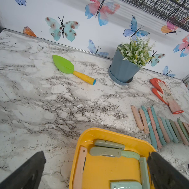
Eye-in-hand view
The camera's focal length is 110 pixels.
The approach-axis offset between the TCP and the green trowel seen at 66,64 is 39 centimeters.
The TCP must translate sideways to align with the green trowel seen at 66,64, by 12 centimeters to the left.
